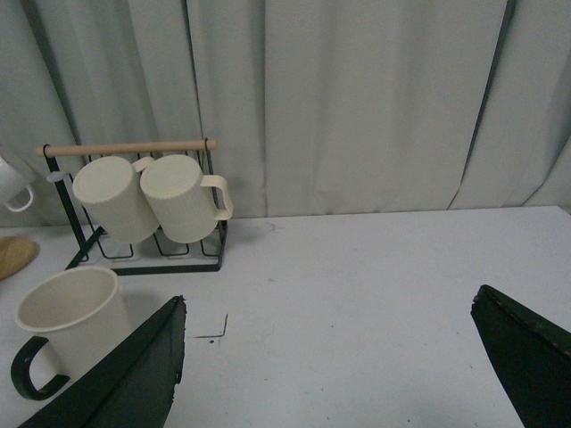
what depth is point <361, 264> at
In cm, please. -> 52.1cm
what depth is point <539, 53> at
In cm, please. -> 47.9cm
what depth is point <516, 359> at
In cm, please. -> 7.9cm
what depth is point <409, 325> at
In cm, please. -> 42.0cm
